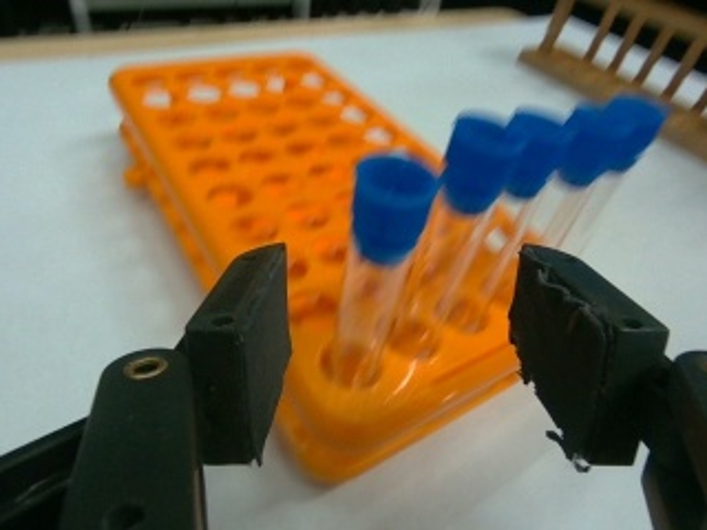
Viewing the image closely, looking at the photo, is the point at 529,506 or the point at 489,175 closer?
the point at 489,175

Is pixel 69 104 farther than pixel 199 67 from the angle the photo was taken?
Yes

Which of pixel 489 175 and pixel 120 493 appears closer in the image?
pixel 120 493

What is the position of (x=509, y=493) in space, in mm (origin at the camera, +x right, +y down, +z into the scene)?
(55, 81, 169)

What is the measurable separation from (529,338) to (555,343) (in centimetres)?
1.1

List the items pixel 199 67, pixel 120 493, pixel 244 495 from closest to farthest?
pixel 120 493
pixel 244 495
pixel 199 67

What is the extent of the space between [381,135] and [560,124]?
142 millimetres

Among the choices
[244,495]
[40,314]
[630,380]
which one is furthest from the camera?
[40,314]

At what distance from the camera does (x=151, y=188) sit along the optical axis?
23.9 cm

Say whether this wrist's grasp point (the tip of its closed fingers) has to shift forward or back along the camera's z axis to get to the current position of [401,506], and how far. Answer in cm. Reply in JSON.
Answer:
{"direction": "forward", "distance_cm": 4.8}

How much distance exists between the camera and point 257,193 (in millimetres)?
196

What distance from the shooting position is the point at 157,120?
0.228m

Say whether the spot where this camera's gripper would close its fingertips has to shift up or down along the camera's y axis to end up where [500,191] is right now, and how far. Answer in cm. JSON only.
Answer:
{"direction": "up", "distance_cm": 2.4}

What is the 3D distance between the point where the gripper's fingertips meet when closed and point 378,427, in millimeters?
41

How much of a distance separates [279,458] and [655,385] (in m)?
0.130

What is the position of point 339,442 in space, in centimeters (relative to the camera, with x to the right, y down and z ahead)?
(-0.4, 4.8, 12.9)

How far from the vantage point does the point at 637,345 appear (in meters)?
0.070

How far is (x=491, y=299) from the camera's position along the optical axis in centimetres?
16.7

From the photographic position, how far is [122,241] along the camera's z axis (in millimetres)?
235

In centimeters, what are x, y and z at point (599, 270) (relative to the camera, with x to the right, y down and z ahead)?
(13.9, 0.3, 26.8)

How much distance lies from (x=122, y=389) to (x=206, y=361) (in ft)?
0.040

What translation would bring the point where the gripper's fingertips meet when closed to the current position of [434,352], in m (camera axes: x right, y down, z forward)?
(0.014, 0.020, 0.036)

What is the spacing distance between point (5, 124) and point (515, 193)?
0.314m

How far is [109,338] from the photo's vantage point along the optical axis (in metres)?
0.194

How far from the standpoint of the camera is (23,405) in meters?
0.169

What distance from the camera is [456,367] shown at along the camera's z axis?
146 mm

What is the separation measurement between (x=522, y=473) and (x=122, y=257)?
19.7 centimetres
